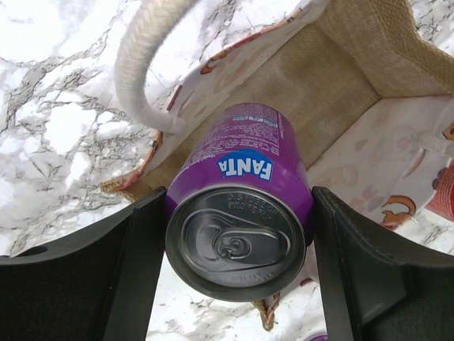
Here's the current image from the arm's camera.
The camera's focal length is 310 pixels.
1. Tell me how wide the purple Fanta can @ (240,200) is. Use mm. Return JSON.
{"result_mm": 58}
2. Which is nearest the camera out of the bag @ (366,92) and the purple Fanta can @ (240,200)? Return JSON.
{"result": "purple Fanta can"}
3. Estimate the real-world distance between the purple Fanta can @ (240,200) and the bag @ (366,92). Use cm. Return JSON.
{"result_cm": 26.7}
